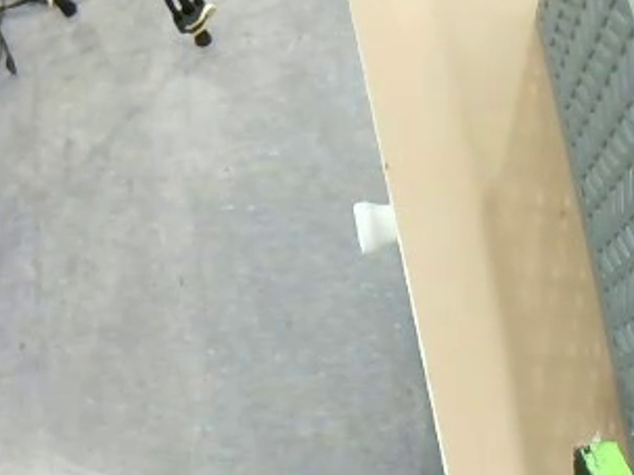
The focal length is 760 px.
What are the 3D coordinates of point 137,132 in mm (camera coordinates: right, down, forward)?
(-325, -188, 1329)

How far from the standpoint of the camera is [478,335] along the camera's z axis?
1.062 feet

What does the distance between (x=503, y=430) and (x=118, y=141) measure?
1.138 m

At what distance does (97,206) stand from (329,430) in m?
0.558

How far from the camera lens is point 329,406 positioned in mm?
1174

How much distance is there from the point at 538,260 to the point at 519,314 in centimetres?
2.7

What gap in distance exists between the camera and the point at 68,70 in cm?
138.9

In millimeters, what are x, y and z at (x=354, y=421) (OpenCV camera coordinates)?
(57, 289, 1164)

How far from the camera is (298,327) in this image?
1.212m

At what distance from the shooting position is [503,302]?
0.327m

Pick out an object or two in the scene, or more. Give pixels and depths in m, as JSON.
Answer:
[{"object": "table", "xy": [480, 270], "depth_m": 0.332}]

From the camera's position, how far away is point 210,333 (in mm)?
1222

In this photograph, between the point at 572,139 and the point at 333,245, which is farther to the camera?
the point at 333,245

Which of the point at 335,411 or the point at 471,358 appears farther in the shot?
the point at 335,411

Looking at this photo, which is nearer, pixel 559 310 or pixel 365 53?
pixel 559 310

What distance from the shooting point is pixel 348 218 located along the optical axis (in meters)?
1.252

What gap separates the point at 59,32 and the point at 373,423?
0.961m

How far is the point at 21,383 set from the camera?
1.228 m
